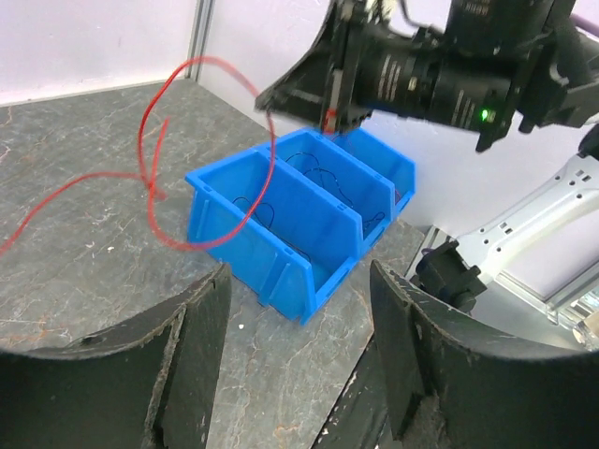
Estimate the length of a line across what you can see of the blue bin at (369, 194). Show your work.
Real span ≈ 24.0 cm
Edge pixels: (300, 130), (385, 228)
Span in the image = √((385 - 300)² + (228 - 130)²) = 130 px
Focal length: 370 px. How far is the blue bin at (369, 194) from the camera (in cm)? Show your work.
Distance from the camera = focal length · real span / span in the image = 370 · 24.0 / 130 = 68.3 cm
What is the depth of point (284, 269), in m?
0.45
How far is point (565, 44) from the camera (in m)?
0.24
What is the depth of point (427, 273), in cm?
51.8
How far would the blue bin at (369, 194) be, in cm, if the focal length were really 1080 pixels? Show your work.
Distance from the camera = focal length · real span / span in the image = 1080 · 24.0 / 130 = 199.4 cm
